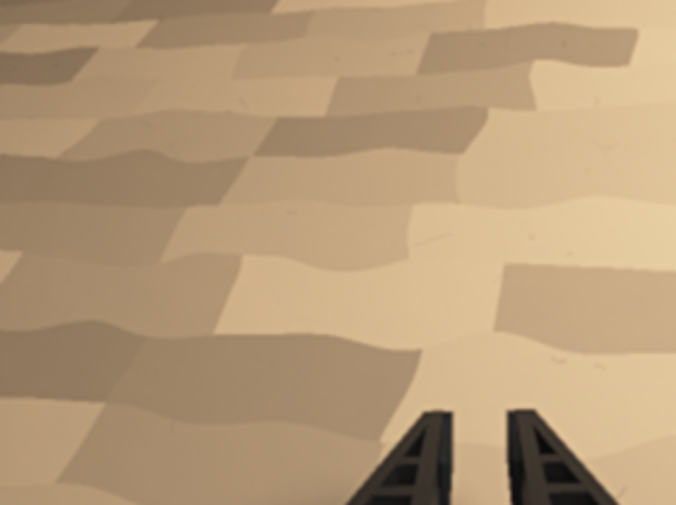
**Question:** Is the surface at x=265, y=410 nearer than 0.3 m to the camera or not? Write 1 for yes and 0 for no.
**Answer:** 1

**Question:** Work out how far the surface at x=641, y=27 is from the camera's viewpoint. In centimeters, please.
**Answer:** 26.9 cm

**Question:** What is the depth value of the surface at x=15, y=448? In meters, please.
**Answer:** 0.229 m

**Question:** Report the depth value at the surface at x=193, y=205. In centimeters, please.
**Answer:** 27.5 cm

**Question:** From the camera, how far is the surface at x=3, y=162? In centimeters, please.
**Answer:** 32.8 cm

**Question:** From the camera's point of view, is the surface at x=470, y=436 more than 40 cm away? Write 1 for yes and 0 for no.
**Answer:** 0

